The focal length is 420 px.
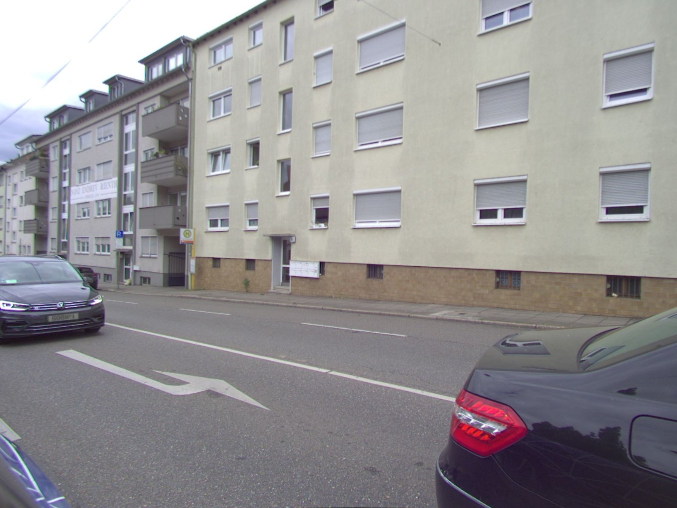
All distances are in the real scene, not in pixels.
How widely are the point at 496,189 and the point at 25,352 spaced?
11886 millimetres

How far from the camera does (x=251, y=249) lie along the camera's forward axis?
20.3 m

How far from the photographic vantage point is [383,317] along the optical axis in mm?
12098

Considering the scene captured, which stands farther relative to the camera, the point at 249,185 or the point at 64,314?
the point at 249,185

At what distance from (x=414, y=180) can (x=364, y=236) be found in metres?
2.82

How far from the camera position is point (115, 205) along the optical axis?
3099 centimetres

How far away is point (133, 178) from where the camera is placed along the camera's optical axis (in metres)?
28.8

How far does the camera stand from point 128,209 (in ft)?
98.2

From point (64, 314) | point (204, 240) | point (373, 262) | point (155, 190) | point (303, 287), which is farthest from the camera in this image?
point (155, 190)

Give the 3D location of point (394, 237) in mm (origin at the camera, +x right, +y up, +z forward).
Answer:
(1984, 571, 14910)

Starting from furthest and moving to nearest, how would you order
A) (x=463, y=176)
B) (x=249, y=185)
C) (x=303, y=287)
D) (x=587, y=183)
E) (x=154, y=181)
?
(x=154, y=181), (x=249, y=185), (x=303, y=287), (x=463, y=176), (x=587, y=183)

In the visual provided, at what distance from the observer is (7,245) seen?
167 ft

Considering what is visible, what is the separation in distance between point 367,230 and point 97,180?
88.8 feet

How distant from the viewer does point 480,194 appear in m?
13.0

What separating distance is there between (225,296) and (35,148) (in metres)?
40.3

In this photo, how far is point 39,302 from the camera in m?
8.15

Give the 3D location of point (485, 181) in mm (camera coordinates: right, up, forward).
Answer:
(4501, 2145, 12759)

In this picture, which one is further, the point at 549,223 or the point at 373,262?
the point at 373,262

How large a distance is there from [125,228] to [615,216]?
1188 inches

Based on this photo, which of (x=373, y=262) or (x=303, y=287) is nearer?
(x=373, y=262)

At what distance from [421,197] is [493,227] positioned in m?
2.71

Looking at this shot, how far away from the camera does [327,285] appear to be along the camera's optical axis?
1710 cm

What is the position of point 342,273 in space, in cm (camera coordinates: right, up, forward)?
(16, -74, 1658)
